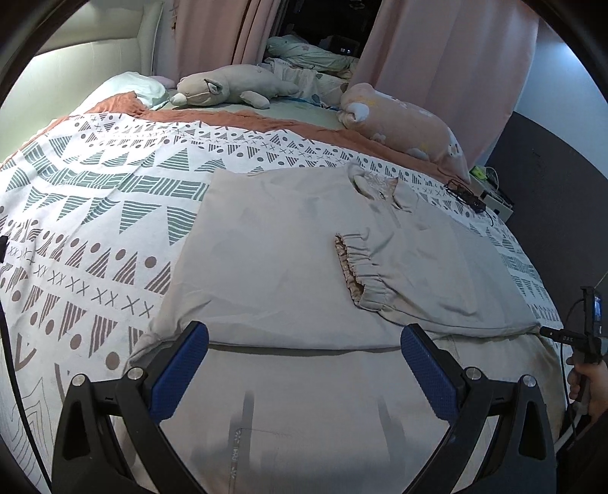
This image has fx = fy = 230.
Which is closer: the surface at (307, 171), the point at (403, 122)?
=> surface at (307, 171)
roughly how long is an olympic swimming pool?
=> 50 metres
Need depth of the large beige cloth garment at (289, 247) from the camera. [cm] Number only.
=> 27.1
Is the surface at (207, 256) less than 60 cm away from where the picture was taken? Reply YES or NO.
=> YES
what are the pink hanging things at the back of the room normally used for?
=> they're curtains, used to cover a window and block light or give privacy.
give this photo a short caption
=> beige garment spread out on a bed
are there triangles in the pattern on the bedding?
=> yes, lots of them
